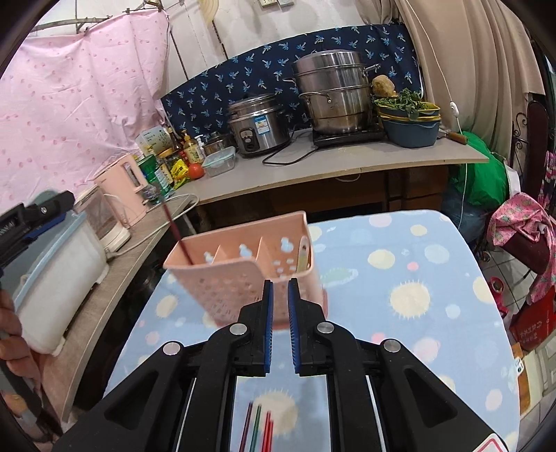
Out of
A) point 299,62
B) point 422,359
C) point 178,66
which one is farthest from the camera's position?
point 178,66

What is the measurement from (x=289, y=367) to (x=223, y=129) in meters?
1.242

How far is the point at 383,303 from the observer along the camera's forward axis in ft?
0.883

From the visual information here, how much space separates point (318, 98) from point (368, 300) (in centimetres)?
67.2

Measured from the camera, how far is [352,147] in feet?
2.322

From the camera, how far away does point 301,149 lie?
813 mm

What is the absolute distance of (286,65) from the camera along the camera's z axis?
2.726ft

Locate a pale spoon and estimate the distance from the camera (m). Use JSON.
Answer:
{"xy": [303, 257], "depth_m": 0.270}

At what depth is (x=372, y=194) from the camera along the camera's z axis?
0.727 metres

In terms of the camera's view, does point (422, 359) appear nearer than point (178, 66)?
Yes

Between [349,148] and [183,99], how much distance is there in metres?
0.991

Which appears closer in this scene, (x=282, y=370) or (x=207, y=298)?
(x=282, y=370)

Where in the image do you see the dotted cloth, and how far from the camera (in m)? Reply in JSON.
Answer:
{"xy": [417, 278], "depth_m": 0.277}

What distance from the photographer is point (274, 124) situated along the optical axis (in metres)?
0.828

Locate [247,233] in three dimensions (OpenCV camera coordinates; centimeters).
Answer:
(-4.1, -0.1, 27.1)

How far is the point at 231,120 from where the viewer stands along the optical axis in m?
0.832

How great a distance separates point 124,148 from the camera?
31.45 inches

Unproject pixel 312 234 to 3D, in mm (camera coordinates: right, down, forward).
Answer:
(69, 1, 441)

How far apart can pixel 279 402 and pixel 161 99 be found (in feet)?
4.874

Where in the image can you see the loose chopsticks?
(255, 429)
